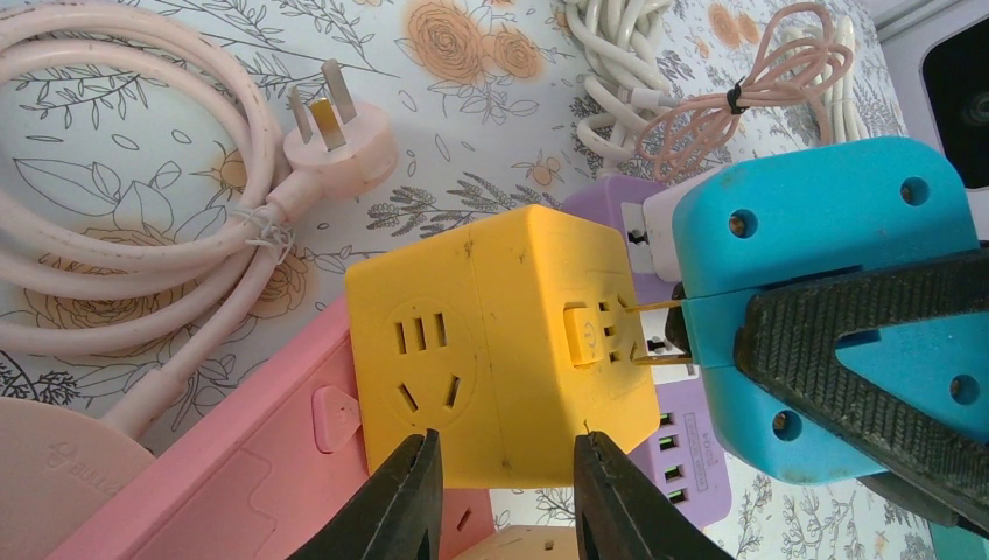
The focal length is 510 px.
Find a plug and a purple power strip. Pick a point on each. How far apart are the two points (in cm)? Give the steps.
Plug: at (344, 162), depth ≈ 16.1 cm
Purple power strip: at (678, 457), depth ≈ 21.3 cm
Gap across the image ≈ 16.9 cm
Depth gap = 21.3 − 16.1 = 5.2 cm
Total distance = √(gap across the image² + depth gap²) = √(16.9² + 5.2²) = 17.7 cm
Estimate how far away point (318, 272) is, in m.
0.18
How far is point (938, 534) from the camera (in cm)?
38.4
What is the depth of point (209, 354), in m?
0.15
